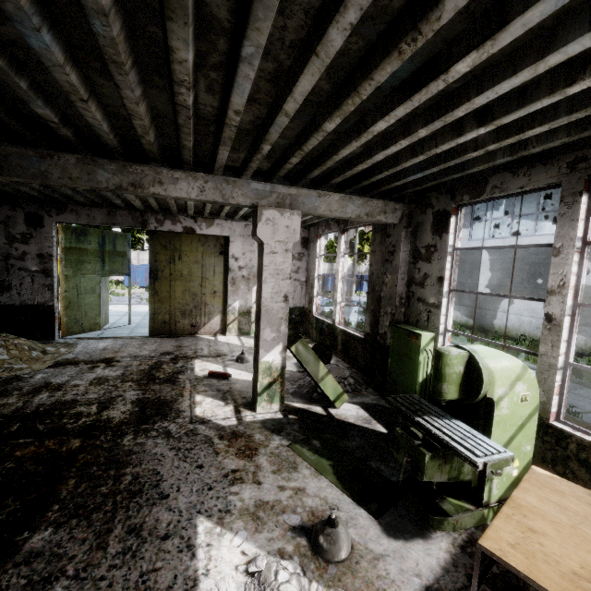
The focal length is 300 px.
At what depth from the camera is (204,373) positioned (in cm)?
765

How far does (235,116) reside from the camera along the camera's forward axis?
3297 millimetres

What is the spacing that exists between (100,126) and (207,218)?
23.9 ft

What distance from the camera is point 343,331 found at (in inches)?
367

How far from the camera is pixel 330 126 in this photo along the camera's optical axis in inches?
133

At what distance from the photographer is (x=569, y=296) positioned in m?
3.76

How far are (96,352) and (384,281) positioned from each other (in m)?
8.53

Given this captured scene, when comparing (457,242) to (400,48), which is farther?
(457,242)

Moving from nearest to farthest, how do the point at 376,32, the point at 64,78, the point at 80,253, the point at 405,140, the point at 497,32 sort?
1. the point at 497,32
2. the point at 376,32
3. the point at 64,78
4. the point at 405,140
5. the point at 80,253

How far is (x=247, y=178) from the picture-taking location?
18.6 ft

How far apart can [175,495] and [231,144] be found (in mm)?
4603

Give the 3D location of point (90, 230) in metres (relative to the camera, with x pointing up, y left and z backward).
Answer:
(2.37, 7.44, -10.74)

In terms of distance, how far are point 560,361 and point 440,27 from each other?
4.10 metres

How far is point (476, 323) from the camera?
1594 centimetres

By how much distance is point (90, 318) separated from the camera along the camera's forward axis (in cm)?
1102

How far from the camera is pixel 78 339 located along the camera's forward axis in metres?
10.1

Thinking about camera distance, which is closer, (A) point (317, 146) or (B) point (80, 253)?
(A) point (317, 146)

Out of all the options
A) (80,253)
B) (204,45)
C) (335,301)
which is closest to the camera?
(204,45)

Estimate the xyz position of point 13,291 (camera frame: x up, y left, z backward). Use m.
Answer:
(0.13, 8.88, -9.30)

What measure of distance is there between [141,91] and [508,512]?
5.39 meters

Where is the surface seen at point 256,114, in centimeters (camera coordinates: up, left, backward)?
(217, 47, -354)

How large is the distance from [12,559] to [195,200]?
4913mm

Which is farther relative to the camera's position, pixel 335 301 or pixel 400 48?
pixel 335 301
